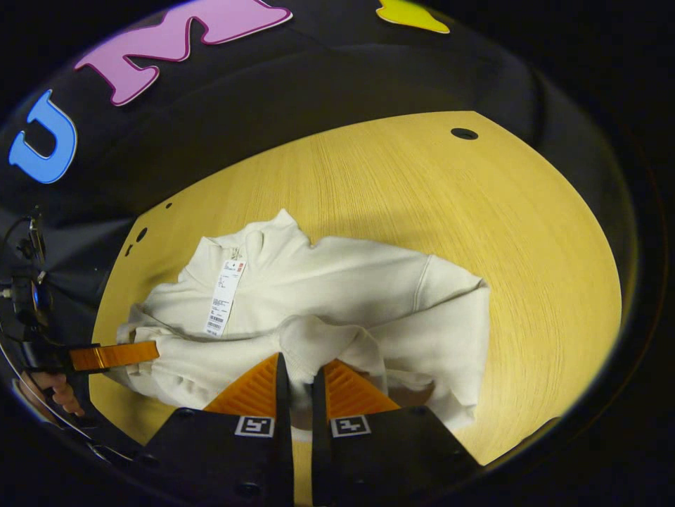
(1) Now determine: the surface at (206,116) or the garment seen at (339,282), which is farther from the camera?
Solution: The surface at (206,116) is the more distant one.
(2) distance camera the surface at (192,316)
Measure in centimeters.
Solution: Approximately 25.3 centimeters.
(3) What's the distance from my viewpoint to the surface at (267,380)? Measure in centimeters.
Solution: About 9.8 centimeters from the camera.
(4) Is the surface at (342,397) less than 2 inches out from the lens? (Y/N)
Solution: N
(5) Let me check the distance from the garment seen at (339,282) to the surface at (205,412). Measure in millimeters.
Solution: Estimated: 186 millimeters.
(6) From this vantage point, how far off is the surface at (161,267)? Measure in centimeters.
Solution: The surface at (161,267) sits about 34.1 centimeters away.
